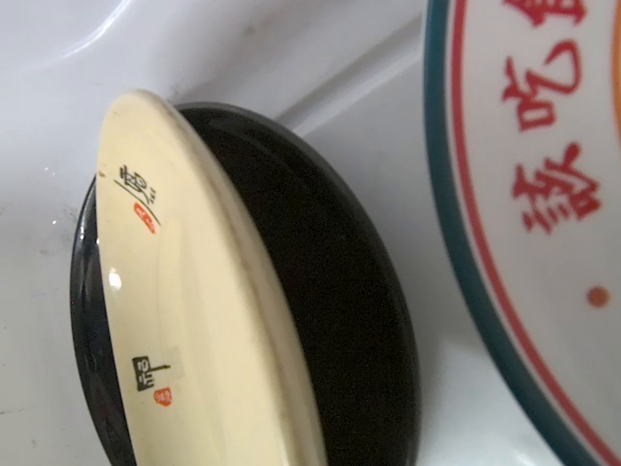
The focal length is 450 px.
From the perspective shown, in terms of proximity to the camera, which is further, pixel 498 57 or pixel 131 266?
pixel 131 266

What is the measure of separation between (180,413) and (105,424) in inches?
1.82

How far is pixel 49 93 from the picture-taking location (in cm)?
15.1

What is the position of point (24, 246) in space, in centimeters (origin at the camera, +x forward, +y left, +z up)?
(20.5, 13.0, -0.6)

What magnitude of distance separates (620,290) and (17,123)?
0.18 meters

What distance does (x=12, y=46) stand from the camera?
0.13 meters

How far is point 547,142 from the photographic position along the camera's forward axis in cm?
7.9

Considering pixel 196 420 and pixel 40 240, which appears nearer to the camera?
pixel 196 420

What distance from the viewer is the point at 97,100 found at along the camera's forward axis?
161 mm

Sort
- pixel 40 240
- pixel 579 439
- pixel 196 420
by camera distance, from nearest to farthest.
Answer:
pixel 579 439 < pixel 196 420 < pixel 40 240

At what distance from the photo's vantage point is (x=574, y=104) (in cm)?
7.8

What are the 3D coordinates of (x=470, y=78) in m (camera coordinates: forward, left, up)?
(0.082, -0.029, 0.026)

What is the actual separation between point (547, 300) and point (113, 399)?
6.57 inches

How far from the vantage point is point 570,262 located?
0.08 m

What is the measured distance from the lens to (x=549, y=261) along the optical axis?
0.08 meters

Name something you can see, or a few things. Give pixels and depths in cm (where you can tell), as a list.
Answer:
- cream-yellow plate [189, 371]: 15.4 cm
- black plate [335, 302]

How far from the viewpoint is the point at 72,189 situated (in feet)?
0.65

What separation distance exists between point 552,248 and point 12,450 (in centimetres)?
21.2
